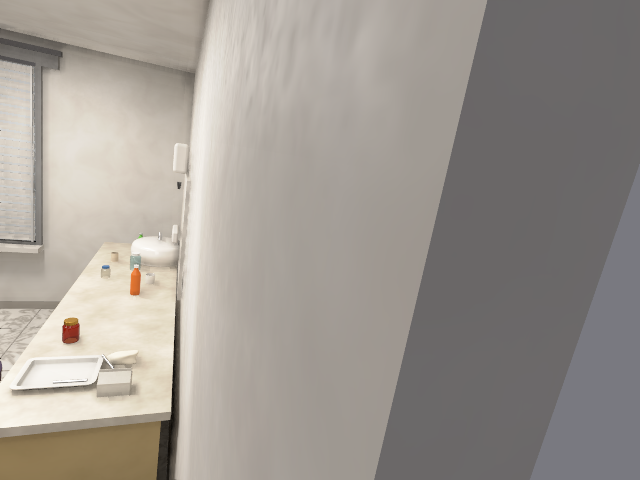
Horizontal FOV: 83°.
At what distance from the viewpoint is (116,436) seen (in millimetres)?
1675

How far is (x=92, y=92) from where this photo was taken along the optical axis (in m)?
3.960

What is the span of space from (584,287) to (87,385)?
2.142 m

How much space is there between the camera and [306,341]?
0.234 metres

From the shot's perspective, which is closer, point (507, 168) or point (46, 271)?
point (507, 168)

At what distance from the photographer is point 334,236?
0.205 meters

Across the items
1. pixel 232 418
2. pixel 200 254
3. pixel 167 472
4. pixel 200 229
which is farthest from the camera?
pixel 167 472

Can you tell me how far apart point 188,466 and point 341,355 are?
1090 mm

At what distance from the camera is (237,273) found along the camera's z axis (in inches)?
19.62

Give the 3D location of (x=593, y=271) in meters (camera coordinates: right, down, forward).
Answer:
(0.125, 0.014, 0.165)

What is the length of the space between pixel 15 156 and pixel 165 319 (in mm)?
2903

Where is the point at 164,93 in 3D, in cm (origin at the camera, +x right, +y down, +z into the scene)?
(-180.9, -170.4, 419.8)

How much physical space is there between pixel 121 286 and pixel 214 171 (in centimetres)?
245.9

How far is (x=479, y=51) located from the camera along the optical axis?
4.54 inches

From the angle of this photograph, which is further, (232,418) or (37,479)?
(37,479)

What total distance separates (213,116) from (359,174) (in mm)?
1056

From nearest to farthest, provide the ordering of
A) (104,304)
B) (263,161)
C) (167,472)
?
(263,161), (167,472), (104,304)

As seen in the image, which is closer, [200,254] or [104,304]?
[200,254]

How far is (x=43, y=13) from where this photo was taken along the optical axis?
2.785 m

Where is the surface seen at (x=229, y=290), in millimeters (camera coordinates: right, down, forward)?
(-139, 78, 554)

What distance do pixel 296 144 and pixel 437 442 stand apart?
0.220 m

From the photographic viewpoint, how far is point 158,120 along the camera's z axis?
4248 mm

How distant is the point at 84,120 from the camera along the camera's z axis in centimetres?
400.1
